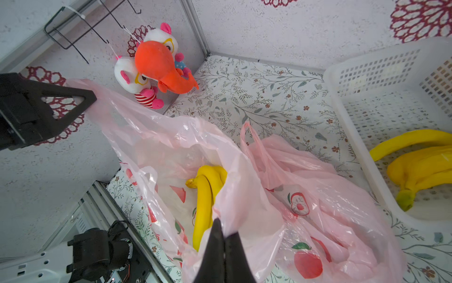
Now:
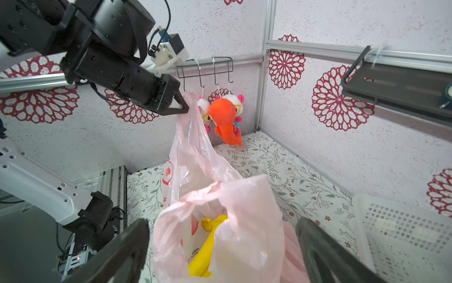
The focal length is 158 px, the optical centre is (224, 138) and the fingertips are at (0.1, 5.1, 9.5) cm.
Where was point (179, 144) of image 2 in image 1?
[119, 138]
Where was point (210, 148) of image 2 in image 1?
[158, 117]
